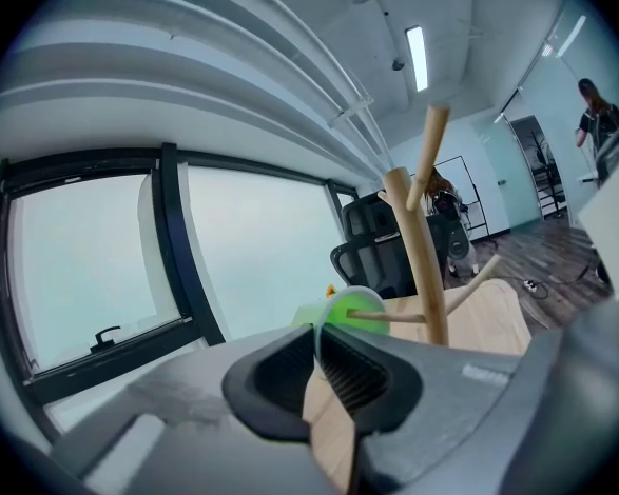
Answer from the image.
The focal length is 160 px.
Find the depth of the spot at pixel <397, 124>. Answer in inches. About 92.8 in.
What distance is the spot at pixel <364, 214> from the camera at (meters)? About 0.580 m.
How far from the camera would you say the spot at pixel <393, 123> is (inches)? About 93.7 in.
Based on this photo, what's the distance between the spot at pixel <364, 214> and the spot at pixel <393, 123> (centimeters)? About 324.7 cm.
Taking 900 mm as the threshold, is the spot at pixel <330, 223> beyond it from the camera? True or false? True.
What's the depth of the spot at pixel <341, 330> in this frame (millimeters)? About 97 mm.
